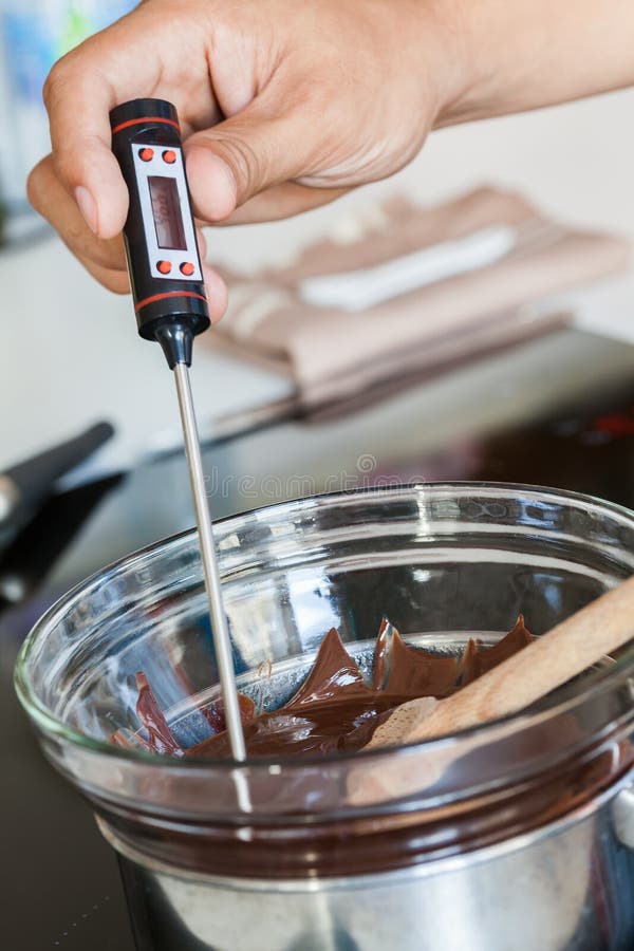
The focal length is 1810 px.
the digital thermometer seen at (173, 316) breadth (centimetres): 2.0
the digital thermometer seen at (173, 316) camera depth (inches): 20.2
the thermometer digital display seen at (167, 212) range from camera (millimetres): 524
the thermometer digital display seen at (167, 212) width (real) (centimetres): 0.8
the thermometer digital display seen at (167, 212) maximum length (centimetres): 2.2
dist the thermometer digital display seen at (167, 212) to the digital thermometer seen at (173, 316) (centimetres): 3.3
